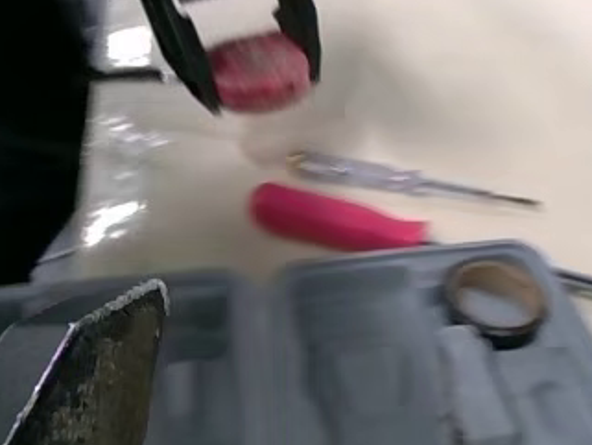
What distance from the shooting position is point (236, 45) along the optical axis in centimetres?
38.8

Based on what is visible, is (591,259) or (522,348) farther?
(591,259)

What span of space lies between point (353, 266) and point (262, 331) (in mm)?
50

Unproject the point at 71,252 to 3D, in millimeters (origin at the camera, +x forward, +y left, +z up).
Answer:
(357, 108, -14)

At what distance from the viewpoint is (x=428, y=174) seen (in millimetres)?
390

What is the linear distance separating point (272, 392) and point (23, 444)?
20.2 centimetres

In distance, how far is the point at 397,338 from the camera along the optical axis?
0.285 m

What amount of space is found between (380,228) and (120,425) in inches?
10.09

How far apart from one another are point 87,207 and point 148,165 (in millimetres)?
44

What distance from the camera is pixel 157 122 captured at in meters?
0.445

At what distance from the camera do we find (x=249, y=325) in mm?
284

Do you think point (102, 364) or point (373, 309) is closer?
point (102, 364)

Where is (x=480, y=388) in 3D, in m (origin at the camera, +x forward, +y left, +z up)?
(0.260, -0.068, -0.061)

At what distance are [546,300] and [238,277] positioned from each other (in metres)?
0.128

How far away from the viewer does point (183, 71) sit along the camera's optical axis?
36.1 centimetres

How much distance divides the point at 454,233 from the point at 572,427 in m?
0.122

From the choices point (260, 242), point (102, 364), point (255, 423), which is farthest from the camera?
point (260, 242)

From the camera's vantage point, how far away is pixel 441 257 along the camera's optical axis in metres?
0.309

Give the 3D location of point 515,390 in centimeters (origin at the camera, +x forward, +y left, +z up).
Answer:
(26.3, -8.2, -6.3)

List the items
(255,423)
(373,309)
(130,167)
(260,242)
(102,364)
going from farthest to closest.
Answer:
(130,167)
(260,242)
(373,309)
(255,423)
(102,364)

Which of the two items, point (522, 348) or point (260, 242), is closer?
point (522, 348)

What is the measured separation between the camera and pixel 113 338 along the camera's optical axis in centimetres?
8.1

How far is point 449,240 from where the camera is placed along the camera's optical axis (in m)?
0.343
